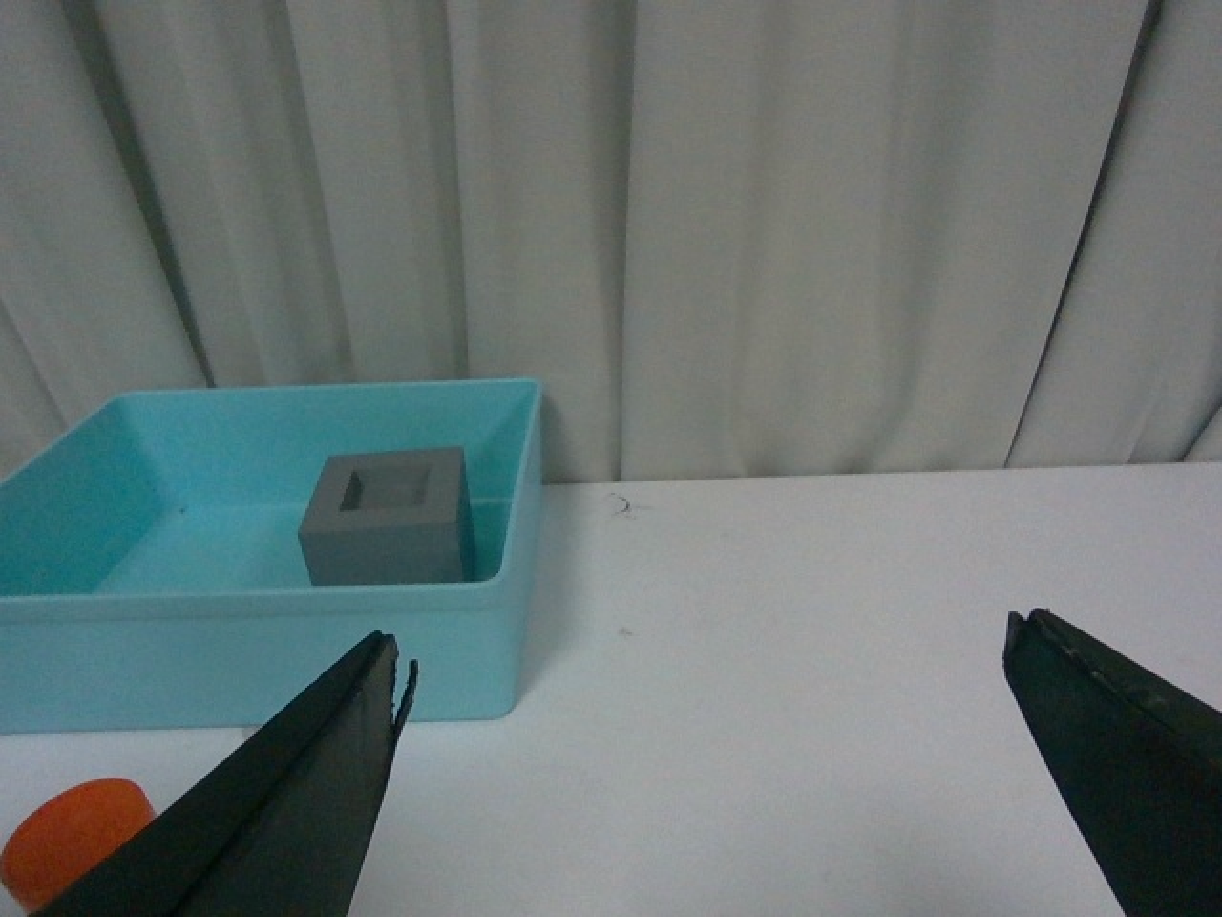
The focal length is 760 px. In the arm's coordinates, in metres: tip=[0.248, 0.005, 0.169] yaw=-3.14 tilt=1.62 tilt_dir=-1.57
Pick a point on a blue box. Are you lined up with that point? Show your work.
Blue box: pixel (270, 650)
Going straight down, the gripper lands: below the image
Gap right in the image ≈ -0.186 m
Gap up in the image ≈ 0.213 m
Image right, in the arm's axes = (cos(yaw), sin(yaw)) = (cos(-3.14), sin(-3.14)) = (-1.000, -0.002)
Image up, in the arm's axes = (-sin(yaw), cos(yaw)) = (0.002, -1.000)
Move = gap right × image right + gap up × image up = -0.186 × (-1.000, -0.002) + 0.213 × (0.002, -1.000) = (0.186, -0.213) m
New position = tip + move = (0.248, 0.005) + (0.186, -0.213) = (0.434, -0.208) m
Distance to move = √(0.186² + (-0.213)²) = 0.283 m
Lined up (within 0.02 m)? 0.283 ≥ 0.02, so no
